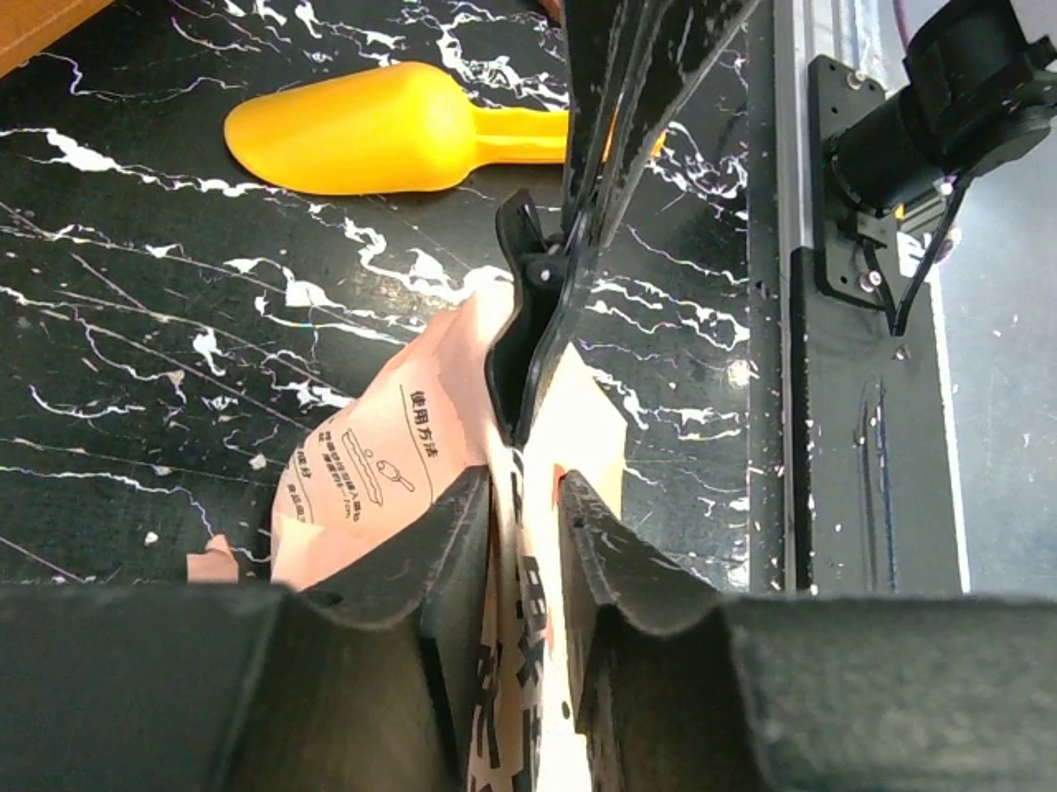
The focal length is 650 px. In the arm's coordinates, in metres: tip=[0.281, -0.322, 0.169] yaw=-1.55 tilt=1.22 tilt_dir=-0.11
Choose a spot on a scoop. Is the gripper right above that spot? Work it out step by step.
Scoop: at (398, 127)
Where the gripper would land: (522, 485)
Gap right in the image ≈ -0.024 m
Gap up in the image ≈ 0.188 m
Image right, in the arm's axes = (cos(yaw), sin(yaw)) = (cos(-1.55), sin(-1.55)) = (0.021, -1.000)
Image up, in the arm's axes = (-sin(yaw), cos(yaw)) = (1.000, 0.021)
Move = gap right · image right + gap up · image up = -0.024 · (0.021, -1.000) + 0.188 · (1.000, 0.021) = (0.187, 0.028) m
Target = tip + move = (0.281, -0.322) + (0.187, 0.028) = (0.468, -0.294) m
Distance to move = √(0.187² + 0.028²) = 0.189 m
Lined up (within 0.02 m)? 0.189 ≥ 0.02, so no
